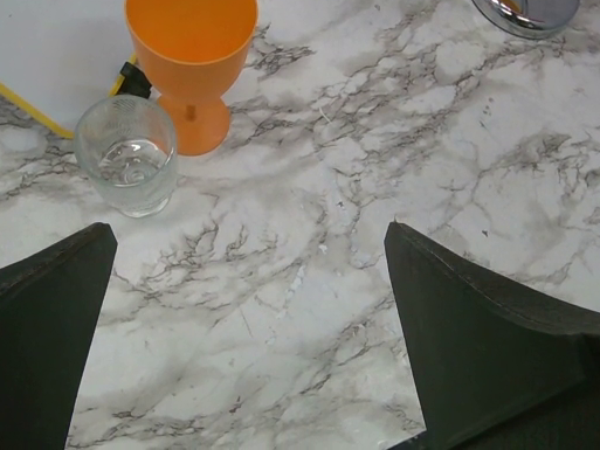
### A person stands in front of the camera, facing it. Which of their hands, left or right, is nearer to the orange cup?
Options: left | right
right

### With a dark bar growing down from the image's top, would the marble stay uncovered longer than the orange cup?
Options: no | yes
yes

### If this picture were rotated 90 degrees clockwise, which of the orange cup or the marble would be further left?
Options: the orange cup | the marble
the marble

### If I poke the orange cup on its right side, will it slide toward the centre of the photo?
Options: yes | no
no

